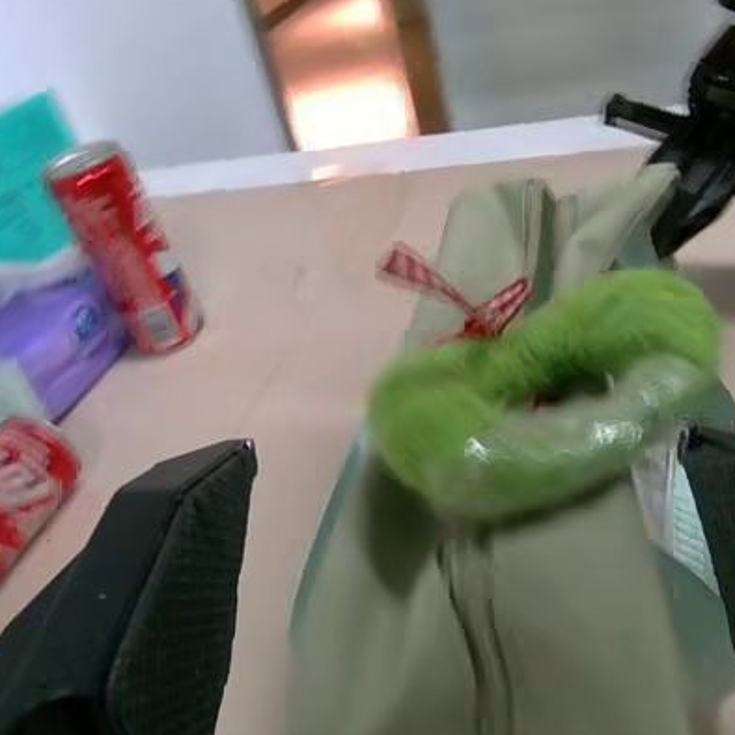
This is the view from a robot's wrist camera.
How long is the green plush keychain in reality (millimetres)?
=> 74mm
please estimate depth for the green plush keychain
(Unit: millimetres)
=> 155mm
